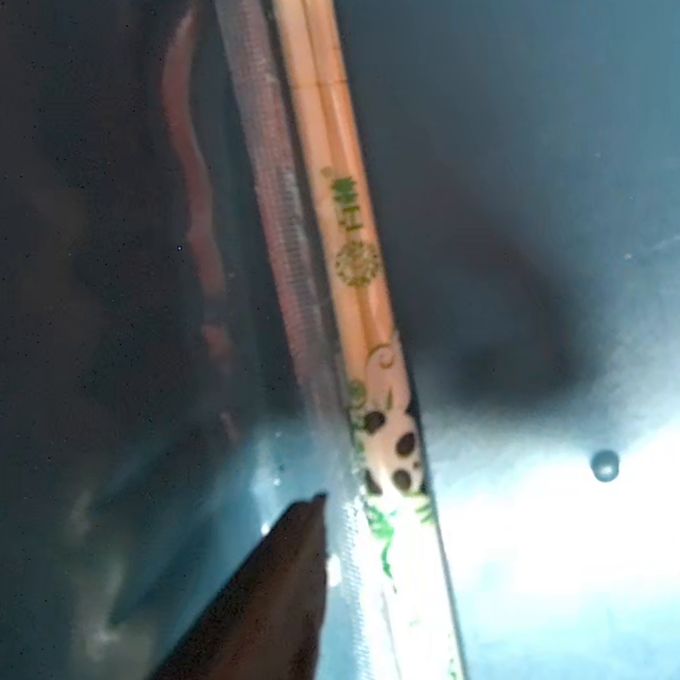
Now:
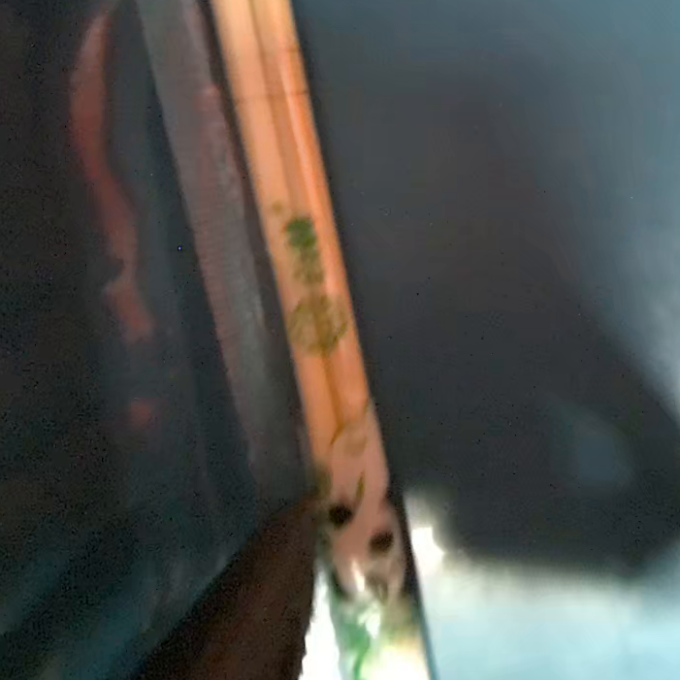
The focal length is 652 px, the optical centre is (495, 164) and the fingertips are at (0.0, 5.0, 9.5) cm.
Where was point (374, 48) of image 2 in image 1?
[399, 47]
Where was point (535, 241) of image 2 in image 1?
[528, 200]
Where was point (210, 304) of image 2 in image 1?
[269, 249]
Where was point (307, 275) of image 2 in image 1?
[348, 225]
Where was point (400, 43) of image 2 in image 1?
[420, 43]
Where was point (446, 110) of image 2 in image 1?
[456, 96]
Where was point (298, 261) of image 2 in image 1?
[340, 213]
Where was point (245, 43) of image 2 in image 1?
[300, 42]
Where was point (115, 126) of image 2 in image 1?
[195, 108]
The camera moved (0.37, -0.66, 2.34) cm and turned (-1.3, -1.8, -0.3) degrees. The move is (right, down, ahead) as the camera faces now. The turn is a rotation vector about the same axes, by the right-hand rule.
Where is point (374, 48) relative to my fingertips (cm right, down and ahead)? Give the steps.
Match in image 1: (399, 47)
Lens distortion: small
Without the rotation = (399, 47) rotated by (1.3, 1.8, 0.3) degrees = (420, 32)
Disparity in x = 420 - 374 = 46 px
Pixels from centre = 420 - 495 = -75 px
Depth = (focal length * move right - pixels from centre * move ahead) / disparity = (652 * 0.37 - (-75) * 2.34) / 46 = (241.24 - (-175.5)) / 46 = 416.74 / 46 = 9.1 cm
Right of the camera = (x - centre x) * depth / focal length = (374 - 495) * 9.1 / 652 = -1.7 cm
Down from the camera = (y - centre y) * depth / focal length = (48 - 164) * 9.1 / 652 = -1.6 cm
From the fingertips = (right, down, depth) - fingertips = (-1.7, -1.6, 9.1) - (0.0, 5.0, 9.5) = (-1.7, -6.6, -0.4) cm
Would closing now pinch that exact spot? no
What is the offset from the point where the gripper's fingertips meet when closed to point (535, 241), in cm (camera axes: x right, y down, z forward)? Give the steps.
Match in image 1: (528, 200)
Lens distortion: small
Without the rotation = (528, 200) rotated by (1.3, 1.8, 0.3) degrees = (548, 185)
Disparity in y = 185 - 241 = -56 px
Pixels from centre = 185 - 164 = 21 px
Depth = (focal length * move down - pixels from centre * move ahead) / disparity = (652 * (-0.66) - 21 * 2.34) / (-56) = (-430.32 - 49.14) / (-56) = -479.46 / (-56) = 8.6 cm
Right of the camera = (x - centre x) * depth / focal length = (535 - 495) * 8.6 / 652 = 0.5 cm
Down from the camera = (y - centre y) * depth / focal length = (241 - 164) * 8.6 / 652 = 1.0 cm
From the fingertips = (right, down, depth) - fingertips = (0.5, 1.0, 8.6) - (0.0, 5.0, 9.5) = (0.5, -4.0, -0.9) cm
Would closing now pinch that exact spot? no
